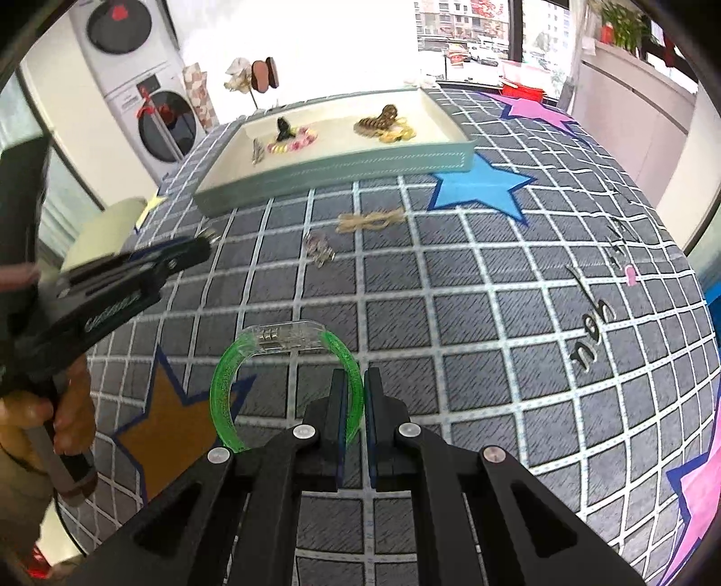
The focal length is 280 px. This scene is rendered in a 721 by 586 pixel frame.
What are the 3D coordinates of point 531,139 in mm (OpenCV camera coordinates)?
(239, -225, 263)

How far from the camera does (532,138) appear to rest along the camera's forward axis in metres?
0.26

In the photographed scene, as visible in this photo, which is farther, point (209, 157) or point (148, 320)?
point (209, 157)

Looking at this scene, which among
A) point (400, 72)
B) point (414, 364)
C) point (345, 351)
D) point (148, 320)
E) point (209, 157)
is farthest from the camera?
point (400, 72)

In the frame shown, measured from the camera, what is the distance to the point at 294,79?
53.21 inches

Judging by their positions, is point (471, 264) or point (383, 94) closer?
point (471, 264)

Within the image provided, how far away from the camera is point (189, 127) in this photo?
4.219 feet

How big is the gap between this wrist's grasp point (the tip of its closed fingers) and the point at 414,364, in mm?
42

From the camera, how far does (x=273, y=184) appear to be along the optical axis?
0.789ft

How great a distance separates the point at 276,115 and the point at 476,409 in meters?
0.45

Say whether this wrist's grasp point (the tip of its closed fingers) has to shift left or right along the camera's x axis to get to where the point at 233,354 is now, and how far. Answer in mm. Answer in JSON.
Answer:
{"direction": "left", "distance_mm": 61}

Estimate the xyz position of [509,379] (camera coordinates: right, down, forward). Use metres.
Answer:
(0.090, 0.041, 0.137)

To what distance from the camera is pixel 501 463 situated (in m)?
0.06

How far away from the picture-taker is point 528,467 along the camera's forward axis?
0.11m

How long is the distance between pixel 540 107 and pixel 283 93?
1770 mm

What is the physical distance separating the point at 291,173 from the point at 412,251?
0.14 m

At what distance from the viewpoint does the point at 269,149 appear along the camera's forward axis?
312 millimetres

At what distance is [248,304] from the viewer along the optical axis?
19.3 centimetres

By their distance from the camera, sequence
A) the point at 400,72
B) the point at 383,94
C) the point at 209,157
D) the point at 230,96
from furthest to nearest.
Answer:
the point at 230,96 → the point at 400,72 → the point at 209,157 → the point at 383,94

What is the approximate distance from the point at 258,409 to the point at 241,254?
0.439ft

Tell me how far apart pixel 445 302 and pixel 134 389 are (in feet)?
0.83

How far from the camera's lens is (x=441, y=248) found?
19.1cm

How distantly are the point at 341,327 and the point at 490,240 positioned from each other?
5.10 inches

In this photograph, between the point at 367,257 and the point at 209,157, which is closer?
the point at 367,257

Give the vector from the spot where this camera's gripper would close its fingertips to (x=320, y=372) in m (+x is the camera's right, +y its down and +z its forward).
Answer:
(-0.020, 0.001, 0.031)

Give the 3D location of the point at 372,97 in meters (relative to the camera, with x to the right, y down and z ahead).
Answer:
(0.030, -0.314, 0.326)

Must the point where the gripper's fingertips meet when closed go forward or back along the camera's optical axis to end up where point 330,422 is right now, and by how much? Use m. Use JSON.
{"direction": "back", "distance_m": 0.050}
